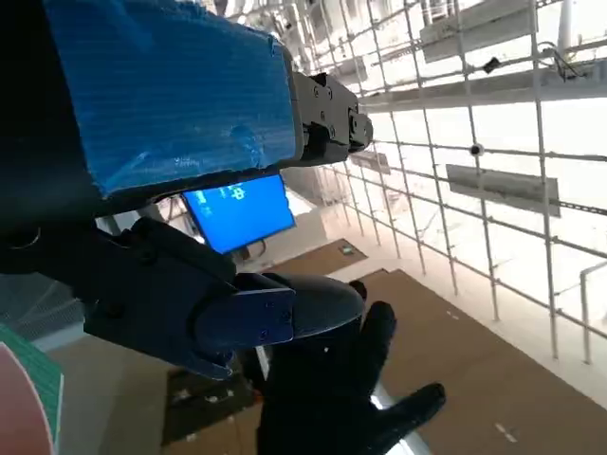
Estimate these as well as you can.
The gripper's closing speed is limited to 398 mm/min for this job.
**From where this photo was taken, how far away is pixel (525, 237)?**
2.82 m

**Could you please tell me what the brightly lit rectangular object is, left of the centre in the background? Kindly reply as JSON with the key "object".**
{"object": "monitor"}

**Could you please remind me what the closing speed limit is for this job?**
398 mm/min

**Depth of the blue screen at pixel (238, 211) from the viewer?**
1.34 m

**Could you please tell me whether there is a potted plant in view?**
No, there is no potted plant in view.

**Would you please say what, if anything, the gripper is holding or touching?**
A black hand shape, like a gloved hand, is right at the gripper's tip, but it isn't clear whether they are touching.

